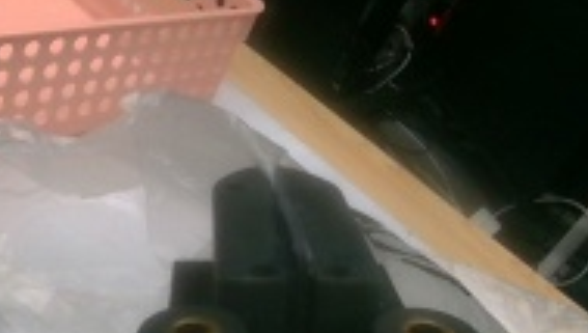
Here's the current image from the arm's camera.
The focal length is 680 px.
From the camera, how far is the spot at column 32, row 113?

363 mm

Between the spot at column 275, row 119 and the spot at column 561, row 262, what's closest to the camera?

The spot at column 275, row 119

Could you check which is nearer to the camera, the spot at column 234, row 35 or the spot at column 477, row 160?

The spot at column 234, row 35

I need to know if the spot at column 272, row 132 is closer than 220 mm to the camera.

No

